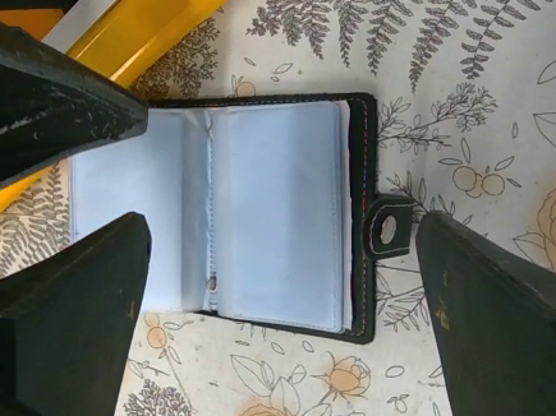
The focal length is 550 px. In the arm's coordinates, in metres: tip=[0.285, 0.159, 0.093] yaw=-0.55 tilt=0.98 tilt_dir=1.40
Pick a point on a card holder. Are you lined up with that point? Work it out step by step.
Card holder: at (244, 175)
Where the gripper would land if lowered vertically: (384, 202)
Error right in the picture ~ -0.063 m
Error up in the picture ~ 0.011 m
Picture right, in the arm's axes = (cos(yaw), sin(yaw)) = (cos(-0.55), sin(-0.55)) = (0.853, -0.523)
Picture up, in the arm's axes = (-sin(yaw), cos(yaw)) = (0.523, 0.853)
Move = error right * picture right + error up * picture up = -0.063 * (0.853, -0.523) + 0.011 * (0.523, 0.853) = (-0.048, 0.042) m
Target = tip + move = (0.285, 0.159) + (-0.048, 0.042) = (0.237, 0.201) m
Length of the move = sqrt((-0.048)**2 + 0.042**2) = 0.064 m
Lined up (within 0.02 m)? 0.064 >= 0.02, so no
